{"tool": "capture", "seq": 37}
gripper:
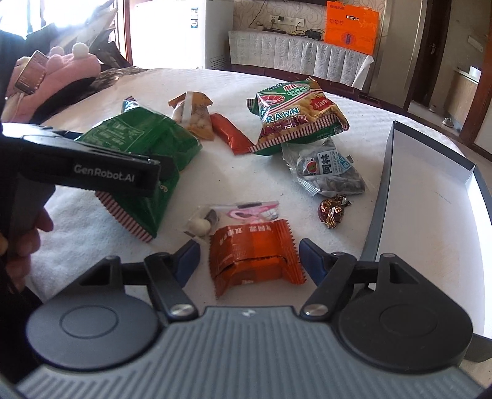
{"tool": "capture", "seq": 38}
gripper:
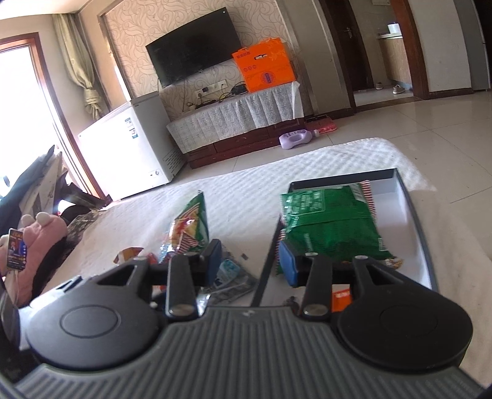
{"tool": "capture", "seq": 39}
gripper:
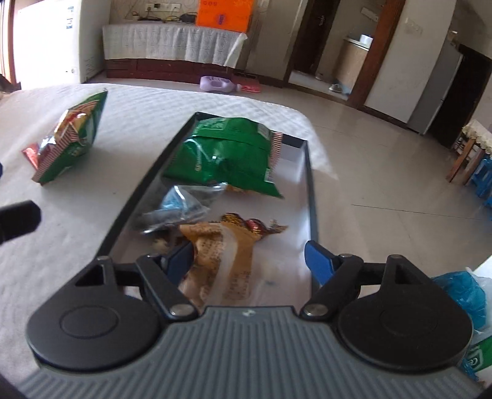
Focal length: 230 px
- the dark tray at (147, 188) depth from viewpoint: 20.7 cm
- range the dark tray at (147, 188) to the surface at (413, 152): 251.3 cm
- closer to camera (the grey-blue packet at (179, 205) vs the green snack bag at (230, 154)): the grey-blue packet
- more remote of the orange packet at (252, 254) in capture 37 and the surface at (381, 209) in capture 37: the surface at (381, 209) in capture 37
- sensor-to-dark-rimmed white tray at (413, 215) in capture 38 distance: 20.8 cm
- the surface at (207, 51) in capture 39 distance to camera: 152.5 cm
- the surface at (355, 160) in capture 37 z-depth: 27.3 cm
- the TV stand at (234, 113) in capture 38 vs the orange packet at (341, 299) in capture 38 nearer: the orange packet
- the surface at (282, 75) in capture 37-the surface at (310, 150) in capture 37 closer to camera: the surface at (310, 150) in capture 37
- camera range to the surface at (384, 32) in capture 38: 237.4 cm
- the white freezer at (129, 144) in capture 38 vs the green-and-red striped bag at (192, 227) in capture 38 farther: the white freezer
